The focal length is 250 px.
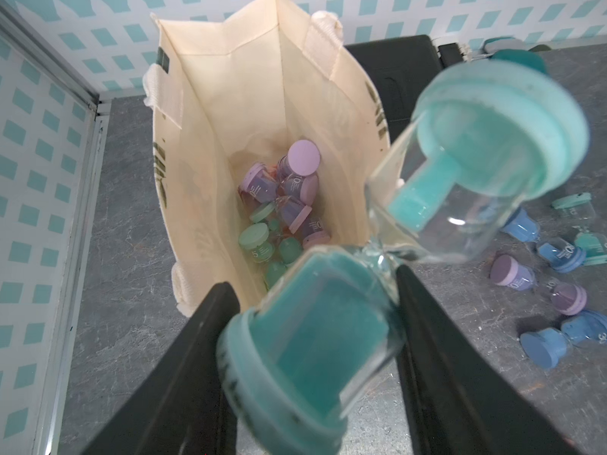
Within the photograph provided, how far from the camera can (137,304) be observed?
404 mm

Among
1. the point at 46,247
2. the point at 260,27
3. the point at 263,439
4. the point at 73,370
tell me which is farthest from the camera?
the point at 46,247

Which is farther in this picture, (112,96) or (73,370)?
(112,96)

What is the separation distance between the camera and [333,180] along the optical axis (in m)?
0.293

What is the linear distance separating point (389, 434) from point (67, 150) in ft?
2.422

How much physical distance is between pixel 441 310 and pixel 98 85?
0.656 meters

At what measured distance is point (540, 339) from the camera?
37.6cm

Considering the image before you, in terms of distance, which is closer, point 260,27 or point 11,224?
point 260,27

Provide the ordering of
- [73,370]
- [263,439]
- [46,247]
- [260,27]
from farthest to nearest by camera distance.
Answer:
[46,247], [73,370], [260,27], [263,439]

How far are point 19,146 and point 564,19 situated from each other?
1.034 metres

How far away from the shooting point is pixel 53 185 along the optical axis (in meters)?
0.469

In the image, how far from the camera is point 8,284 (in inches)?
15.73

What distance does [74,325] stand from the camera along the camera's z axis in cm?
38.8

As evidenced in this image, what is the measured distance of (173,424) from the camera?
57 mm

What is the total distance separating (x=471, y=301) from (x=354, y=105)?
0.374m

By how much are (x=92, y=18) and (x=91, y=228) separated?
0.327m

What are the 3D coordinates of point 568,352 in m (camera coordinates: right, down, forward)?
(0.384, 0.170, 0.391)

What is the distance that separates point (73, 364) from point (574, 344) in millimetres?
741

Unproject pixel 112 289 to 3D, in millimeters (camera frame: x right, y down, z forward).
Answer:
(-315, 95, 410)

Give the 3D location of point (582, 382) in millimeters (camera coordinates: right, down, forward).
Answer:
(394, 205, 382)

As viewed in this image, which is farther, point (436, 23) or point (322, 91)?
point (436, 23)

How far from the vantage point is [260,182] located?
0.334 metres

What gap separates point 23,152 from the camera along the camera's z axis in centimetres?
42.2
